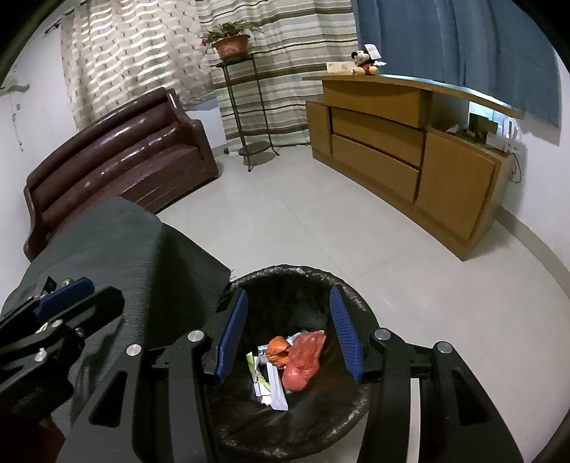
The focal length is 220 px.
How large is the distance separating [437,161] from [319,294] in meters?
0.760

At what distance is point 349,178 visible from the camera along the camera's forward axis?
4.434 ft

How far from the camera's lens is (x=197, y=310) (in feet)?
0.750

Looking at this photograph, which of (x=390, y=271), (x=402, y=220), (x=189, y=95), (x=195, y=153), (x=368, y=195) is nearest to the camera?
(x=390, y=271)

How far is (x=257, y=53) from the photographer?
1283 millimetres

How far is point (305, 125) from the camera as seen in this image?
1793mm

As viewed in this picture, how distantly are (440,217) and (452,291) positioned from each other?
1.054 feet

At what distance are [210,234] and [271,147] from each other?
3.491 ft

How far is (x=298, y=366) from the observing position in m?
0.260

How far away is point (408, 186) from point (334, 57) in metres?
1.273

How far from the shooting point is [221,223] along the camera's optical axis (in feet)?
4.073

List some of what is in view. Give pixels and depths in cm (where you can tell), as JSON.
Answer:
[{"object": "wooden sideboard", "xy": [402, 150], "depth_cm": 81.6}, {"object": "brown sofa", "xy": [118, 167], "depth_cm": 141.9}, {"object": "crumpled red plastic bag", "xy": [303, 360], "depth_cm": 26.1}, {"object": "black bin", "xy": [363, 308]}, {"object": "plant stand", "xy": [246, 118], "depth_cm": 175.1}]

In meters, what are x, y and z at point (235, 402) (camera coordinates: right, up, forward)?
(-0.071, -0.216, 0.227)

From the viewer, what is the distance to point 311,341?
26.8 centimetres

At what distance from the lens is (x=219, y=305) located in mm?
278

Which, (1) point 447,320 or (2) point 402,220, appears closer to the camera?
(1) point 447,320

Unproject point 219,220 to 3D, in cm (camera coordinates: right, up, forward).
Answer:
(-41.3, 12.1, 127.1)

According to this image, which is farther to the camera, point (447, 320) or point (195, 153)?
point (195, 153)
